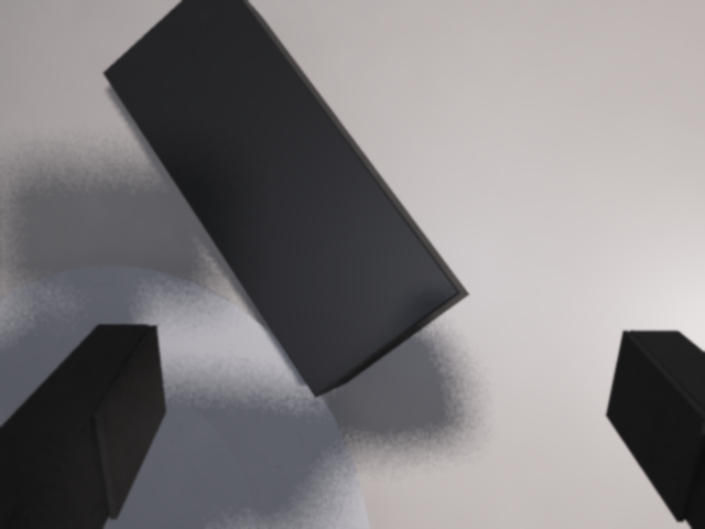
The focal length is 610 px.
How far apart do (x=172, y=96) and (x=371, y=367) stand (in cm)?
14.1

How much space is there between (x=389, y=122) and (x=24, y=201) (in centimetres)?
19.7

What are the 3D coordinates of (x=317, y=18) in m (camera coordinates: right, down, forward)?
(-0.016, -0.114, 0.283)

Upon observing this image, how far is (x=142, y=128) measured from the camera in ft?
0.823

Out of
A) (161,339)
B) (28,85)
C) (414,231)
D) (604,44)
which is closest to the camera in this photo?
(414,231)

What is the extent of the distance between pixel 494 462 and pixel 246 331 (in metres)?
0.118

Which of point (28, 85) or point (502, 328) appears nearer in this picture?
point (502, 328)

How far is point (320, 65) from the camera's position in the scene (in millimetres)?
281

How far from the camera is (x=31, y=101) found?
322 mm

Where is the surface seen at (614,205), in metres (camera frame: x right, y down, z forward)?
(0.105, -0.024, 0.244)

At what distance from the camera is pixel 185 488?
0.281 m

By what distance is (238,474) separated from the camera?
0.901ft

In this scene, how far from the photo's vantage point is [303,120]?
0.763 ft

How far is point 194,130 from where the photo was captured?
0.802 feet

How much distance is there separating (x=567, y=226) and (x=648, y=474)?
0.540 ft

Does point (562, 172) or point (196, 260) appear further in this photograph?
point (196, 260)

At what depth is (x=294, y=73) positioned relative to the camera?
235 millimetres
